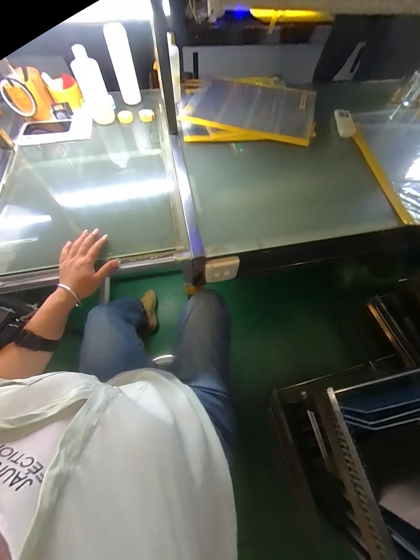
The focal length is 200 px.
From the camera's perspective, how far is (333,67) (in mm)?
1163

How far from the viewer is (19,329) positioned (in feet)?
1.199

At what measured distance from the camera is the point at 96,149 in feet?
2.322

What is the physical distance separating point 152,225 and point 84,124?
39.5cm

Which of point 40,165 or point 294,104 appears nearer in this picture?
point 40,165

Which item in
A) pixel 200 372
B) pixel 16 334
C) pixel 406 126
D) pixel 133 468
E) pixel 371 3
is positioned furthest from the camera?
pixel 406 126

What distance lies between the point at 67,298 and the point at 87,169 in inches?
19.62

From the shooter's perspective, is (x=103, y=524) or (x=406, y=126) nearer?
(x=103, y=524)

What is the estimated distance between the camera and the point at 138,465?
185 millimetres

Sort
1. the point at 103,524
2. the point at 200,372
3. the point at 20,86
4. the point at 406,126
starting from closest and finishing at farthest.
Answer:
the point at 103,524
the point at 200,372
the point at 20,86
the point at 406,126

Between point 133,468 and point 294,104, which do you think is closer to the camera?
point 133,468

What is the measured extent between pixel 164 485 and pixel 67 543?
0.243ft

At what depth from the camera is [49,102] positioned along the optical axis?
2.192ft

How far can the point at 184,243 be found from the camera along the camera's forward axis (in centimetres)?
49.3

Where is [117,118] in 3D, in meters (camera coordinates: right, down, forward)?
(-0.326, -0.570, 0.718)

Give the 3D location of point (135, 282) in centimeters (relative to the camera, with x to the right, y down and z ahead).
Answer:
(-46.7, 1.7, 127.6)

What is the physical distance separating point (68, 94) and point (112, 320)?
0.754 meters

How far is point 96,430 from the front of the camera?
0.197 meters

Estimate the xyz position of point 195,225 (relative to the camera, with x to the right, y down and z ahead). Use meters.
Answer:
(-0.039, -0.143, 0.540)

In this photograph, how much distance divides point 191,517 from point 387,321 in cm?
125.8

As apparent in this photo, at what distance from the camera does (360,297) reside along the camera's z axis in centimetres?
122.0

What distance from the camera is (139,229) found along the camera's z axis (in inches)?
36.15

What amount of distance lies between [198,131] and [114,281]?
941mm
